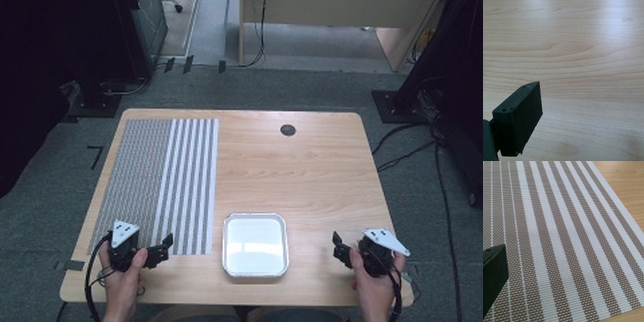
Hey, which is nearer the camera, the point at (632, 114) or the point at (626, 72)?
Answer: Looks like the point at (632, 114).
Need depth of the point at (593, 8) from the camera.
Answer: Around 0.247 m.
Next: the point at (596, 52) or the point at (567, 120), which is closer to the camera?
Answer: The closer one is the point at (567, 120).
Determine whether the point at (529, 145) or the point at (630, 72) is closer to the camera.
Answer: The point at (529, 145).
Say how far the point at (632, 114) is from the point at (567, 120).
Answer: approx 0.061 m
